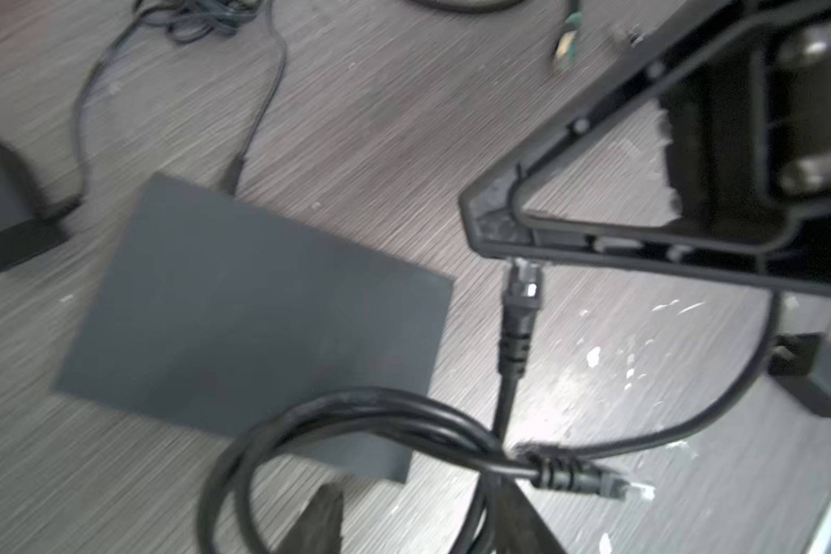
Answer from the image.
Give the along-axis distance from the fingertip plane to the switch located at 252,329.
A: 31.4 cm
B: 16.4 cm
C: 8.5 cm
=> C
What is the projected distance from the fingertips to the plug located at 520,278 along the approach direction?
A: 1.2 cm
B: 4.8 cm
C: 2.4 cm
=> C
Shift the hand to face the plug located at 520,278: how much over and up or down?
A: 2.9 cm left and 5.1 cm down
B: 2.9 cm right and 5.1 cm up
C: 2.9 cm left and 5.1 cm up
D: 2.9 cm right and 5.1 cm down
=> B
need to line up on the switch located at 252,329, how much each way
A: 7.5 cm left and 0.2 cm up
B: 7.5 cm right and 0.2 cm up
=> A
